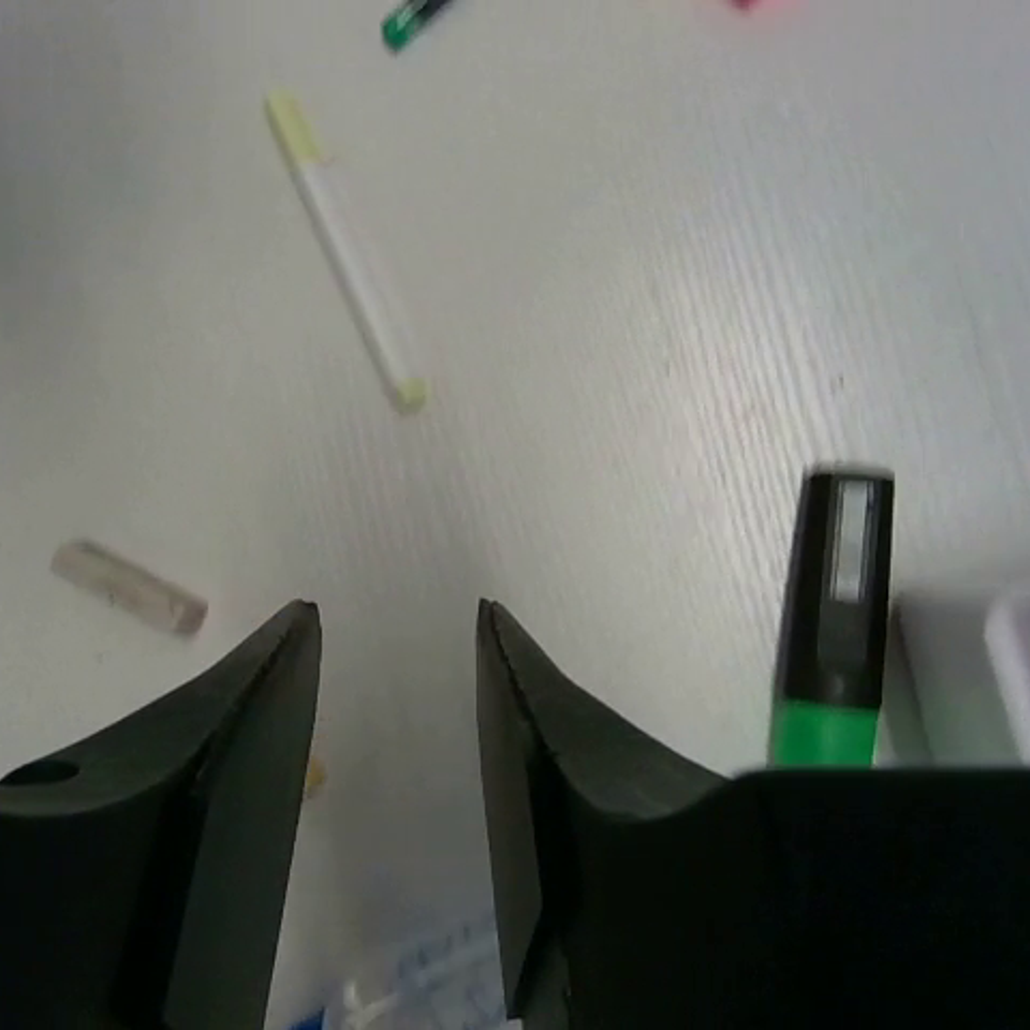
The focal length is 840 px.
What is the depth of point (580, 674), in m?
0.277
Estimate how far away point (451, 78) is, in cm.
29.1
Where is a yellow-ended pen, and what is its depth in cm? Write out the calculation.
Location: (368, 295)
Edges: (278, 93), (417, 409)
Apparent size = √((417 - 278)² + (409 - 93)²) = 345 px
Real size ≈ 12.7 cm
Depth = focal length · real size / apparent size = 840 · 12.7 / 345 = 30.9 cm
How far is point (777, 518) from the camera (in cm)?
26.5
